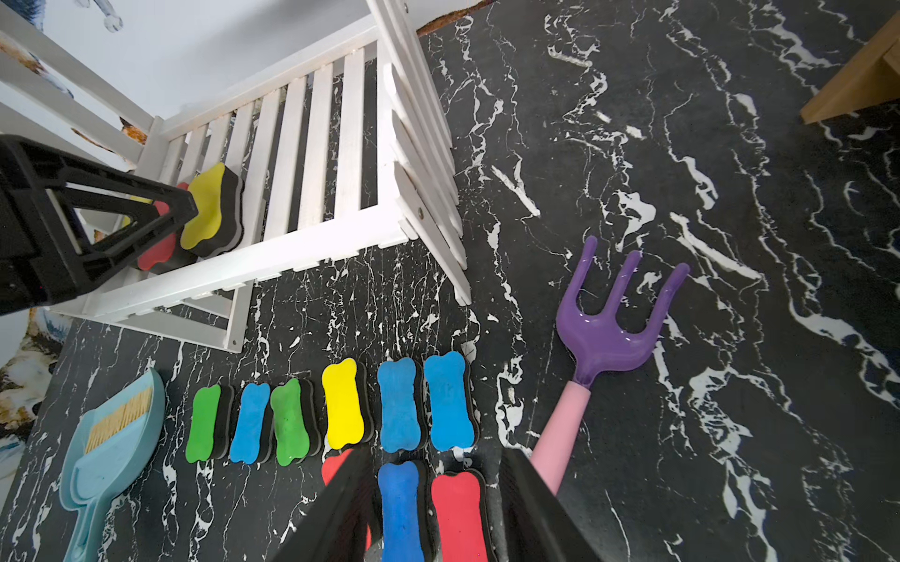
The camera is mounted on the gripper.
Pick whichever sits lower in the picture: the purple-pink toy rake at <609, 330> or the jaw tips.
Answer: In the picture, the jaw tips appear lower than the purple-pink toy rake at <609, 330>.
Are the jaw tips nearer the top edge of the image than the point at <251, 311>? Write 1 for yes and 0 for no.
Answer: 0.
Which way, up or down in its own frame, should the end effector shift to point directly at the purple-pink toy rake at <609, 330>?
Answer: Move down.
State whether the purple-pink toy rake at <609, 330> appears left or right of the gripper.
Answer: Confirmed: right.
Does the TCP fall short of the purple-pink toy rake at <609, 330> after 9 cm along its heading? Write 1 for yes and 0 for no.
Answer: 1
